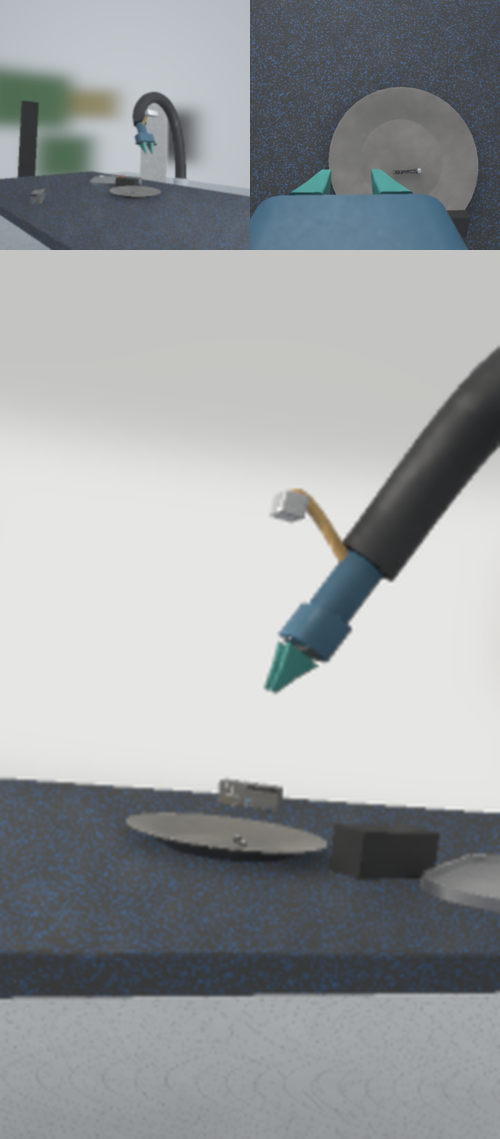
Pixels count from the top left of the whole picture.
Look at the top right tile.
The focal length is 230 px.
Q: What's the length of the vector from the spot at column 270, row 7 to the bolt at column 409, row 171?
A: ~34.5 centimeters
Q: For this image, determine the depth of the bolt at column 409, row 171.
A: Around 34.1 centimeters.
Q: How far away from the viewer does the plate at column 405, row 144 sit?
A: 35.5 centimeters.
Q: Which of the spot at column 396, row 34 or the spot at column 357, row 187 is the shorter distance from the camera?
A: Pretty sure it's the spot at column 357, row 187.
